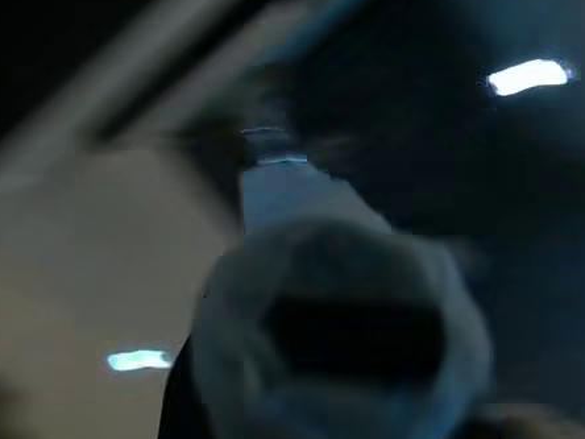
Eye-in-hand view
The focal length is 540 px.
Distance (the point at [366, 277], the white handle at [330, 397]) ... 2.5 centimetres
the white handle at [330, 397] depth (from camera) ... 9.8 centimetres
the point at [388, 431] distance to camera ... 9.7 centimetres
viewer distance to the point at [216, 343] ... 11.4 centimetres
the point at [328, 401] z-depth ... 9.8 centimetres
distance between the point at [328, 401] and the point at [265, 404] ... 1.2 centimetres
